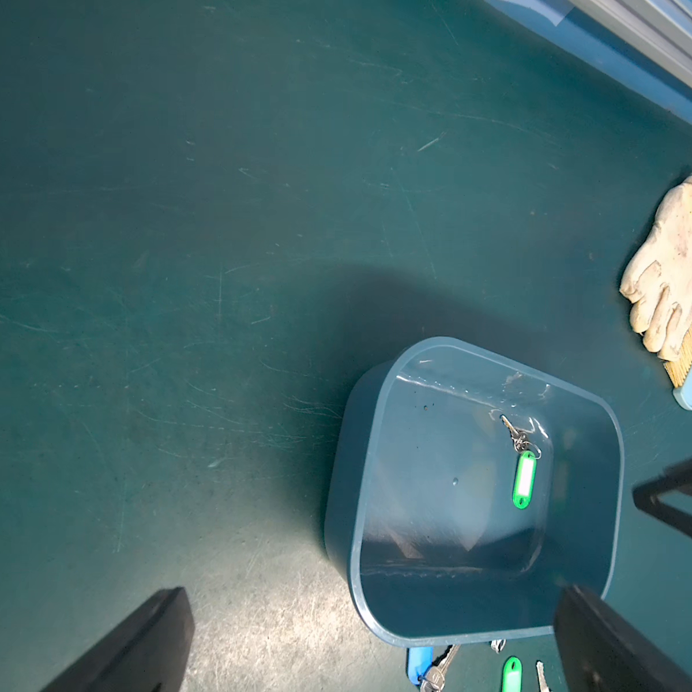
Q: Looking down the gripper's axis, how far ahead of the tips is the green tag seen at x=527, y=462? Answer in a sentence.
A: Projected onto the approach axis, the distance from the fingertips to the green tag seen at x=527, y=462 comes to 21.0 centimetres.
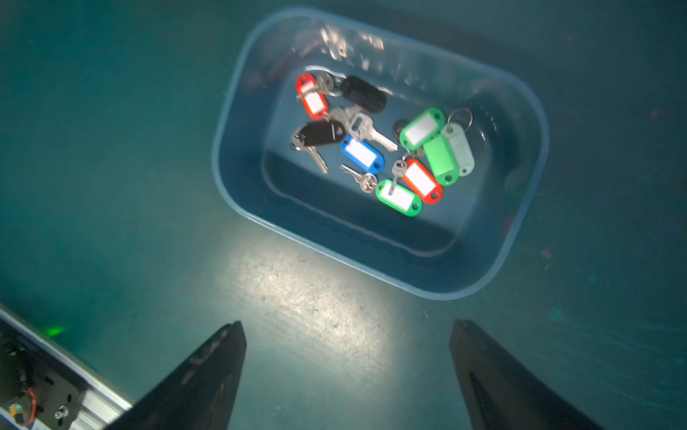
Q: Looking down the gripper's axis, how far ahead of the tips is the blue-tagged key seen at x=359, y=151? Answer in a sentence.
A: Projected onto the approach axis, the distance from the fingertips to the blue-tagged key seen at x=359, y=151 comes to 18.4 centimetres.
